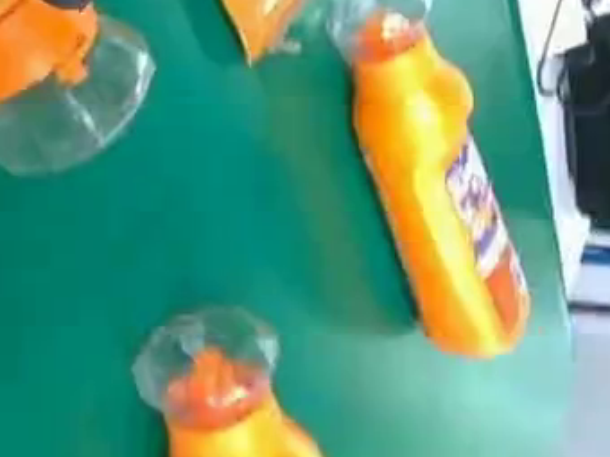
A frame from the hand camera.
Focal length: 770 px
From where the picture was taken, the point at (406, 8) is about 18.1 inches away.
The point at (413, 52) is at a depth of 18.3 inches.
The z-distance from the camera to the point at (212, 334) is 14.2 inches.
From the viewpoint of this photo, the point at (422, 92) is 18.7 inches away.
